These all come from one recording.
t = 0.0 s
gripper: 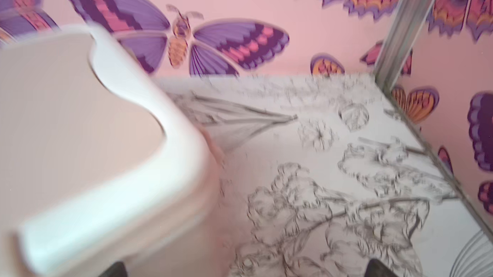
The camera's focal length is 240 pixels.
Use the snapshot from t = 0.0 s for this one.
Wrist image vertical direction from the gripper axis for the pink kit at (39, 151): up
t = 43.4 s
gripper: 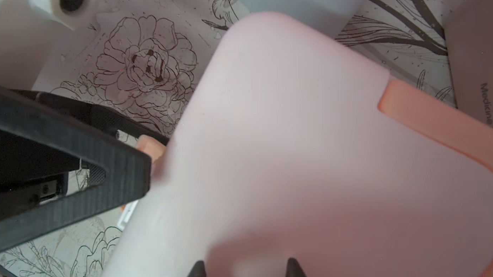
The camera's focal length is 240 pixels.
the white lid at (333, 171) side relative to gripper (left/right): right
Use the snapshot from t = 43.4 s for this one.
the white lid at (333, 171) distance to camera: 9.7 cm
